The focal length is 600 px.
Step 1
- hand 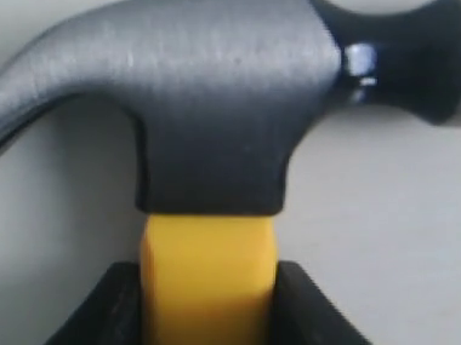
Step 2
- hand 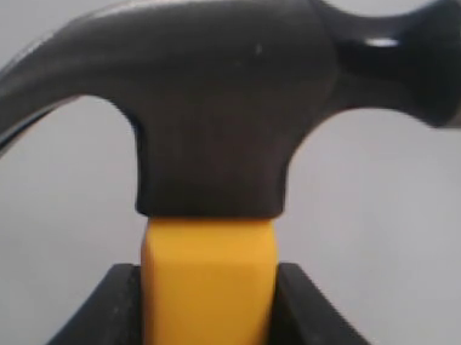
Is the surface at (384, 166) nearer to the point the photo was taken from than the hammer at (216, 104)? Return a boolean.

false

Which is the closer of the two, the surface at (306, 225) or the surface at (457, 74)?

the surface at (457, 74)

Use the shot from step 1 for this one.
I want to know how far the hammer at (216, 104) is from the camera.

about 8.9 centimetres

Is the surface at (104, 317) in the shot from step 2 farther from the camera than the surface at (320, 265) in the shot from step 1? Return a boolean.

false

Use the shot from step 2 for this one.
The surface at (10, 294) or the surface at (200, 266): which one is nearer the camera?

the surface at (200, 266)

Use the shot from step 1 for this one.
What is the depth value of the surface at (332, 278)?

about 12.8 centimetres

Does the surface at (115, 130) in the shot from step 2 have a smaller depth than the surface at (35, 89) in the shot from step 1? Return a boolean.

false

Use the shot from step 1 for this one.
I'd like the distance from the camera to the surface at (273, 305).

about 10.6 centimetres

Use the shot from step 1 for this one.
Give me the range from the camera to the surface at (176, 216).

about 9.6 centimetres

